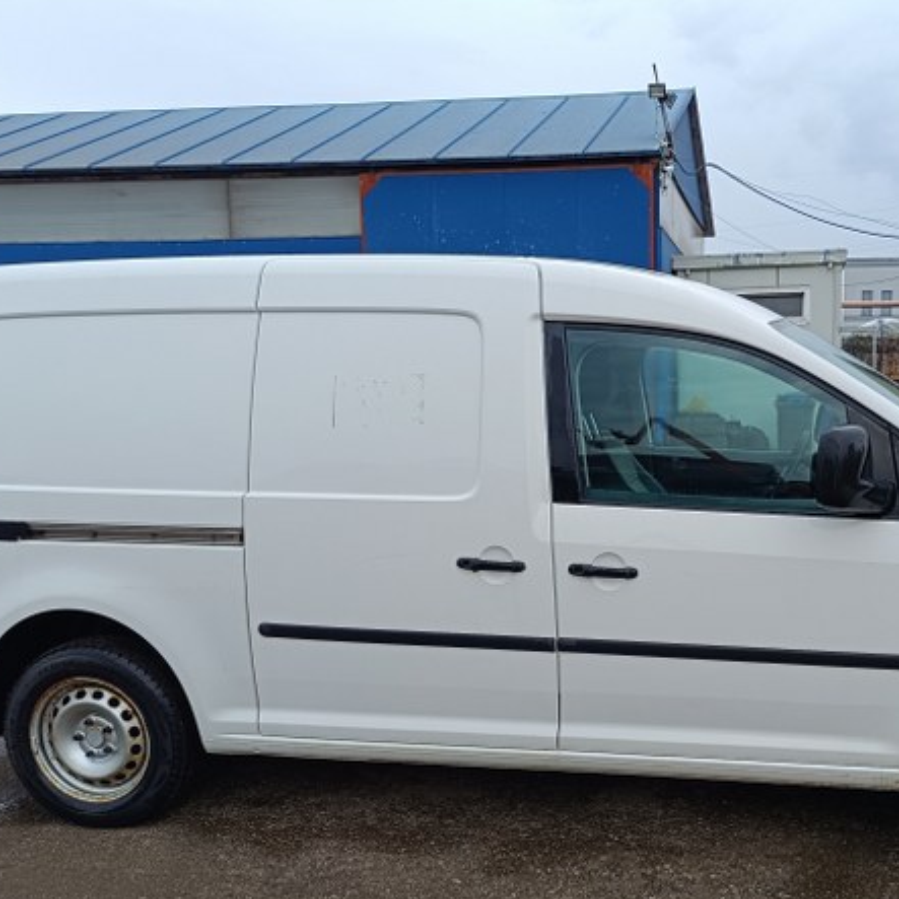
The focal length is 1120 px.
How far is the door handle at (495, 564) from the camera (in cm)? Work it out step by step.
Edge pixels: (456, 564), (525, 567)
Physical span ≈ 19.9 cm
Span in pixels = sqrt((525 - 456)^2 + (567 - 564)^2) = 69 px
Depth = focal length * physical span / span in pixels = 1120 * 19.9 / 69 = 323.0 cm
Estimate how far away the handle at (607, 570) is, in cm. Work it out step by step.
Edge pixels: (567, 570), (638, 573)
Physical span ≈ 20.2 cm
Span in pixels = sqrt((638 - 567)^2 + (573 - 570)^2) = 71 px
Depth = focal length * physical span / span in pixels = 1120 * 20.2 / 71 = 318.6 cm
